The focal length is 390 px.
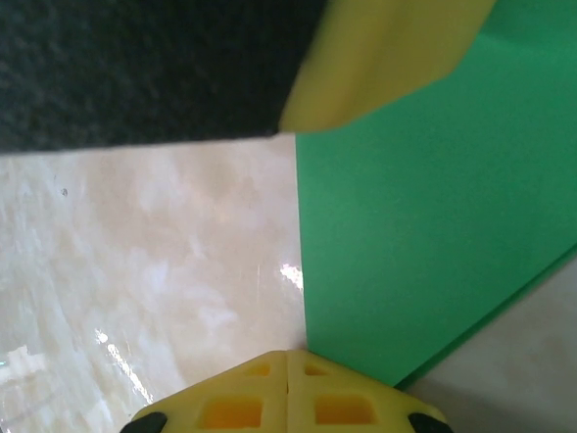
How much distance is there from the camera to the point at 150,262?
12.6 centimetres

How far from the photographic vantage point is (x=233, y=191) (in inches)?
4.01

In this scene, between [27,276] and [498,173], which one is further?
[27,276]

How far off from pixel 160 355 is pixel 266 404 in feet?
0.237

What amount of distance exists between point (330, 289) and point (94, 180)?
0.345 ft

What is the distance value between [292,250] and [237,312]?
26 millimetres

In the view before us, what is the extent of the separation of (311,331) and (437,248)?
0.119 ft

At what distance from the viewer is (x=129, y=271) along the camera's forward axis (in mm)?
133

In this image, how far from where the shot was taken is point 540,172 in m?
0.060

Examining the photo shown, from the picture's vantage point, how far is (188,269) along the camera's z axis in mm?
115

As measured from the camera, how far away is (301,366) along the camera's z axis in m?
0.080

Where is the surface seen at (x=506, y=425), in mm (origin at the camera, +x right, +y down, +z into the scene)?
(38, 36, 66)

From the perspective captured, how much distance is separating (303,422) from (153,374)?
0.087m

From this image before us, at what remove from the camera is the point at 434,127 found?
6.9cm

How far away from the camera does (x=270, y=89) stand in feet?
0.097

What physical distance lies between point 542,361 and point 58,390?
19.6 cm

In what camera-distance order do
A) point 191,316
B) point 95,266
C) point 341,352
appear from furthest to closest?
point 95,266
point 191,316
point 341,352

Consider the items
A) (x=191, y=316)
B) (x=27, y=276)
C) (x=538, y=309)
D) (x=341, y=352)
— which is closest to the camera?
(x=538, y=309)

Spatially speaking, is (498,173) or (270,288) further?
(270,288)

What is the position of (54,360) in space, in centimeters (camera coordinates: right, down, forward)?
(-10.9, 6.7, 17.6)

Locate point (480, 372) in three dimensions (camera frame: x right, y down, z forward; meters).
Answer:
(0.034, 0.028, 0.068)

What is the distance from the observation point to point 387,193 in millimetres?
76

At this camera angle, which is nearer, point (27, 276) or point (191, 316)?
point (191, 316)
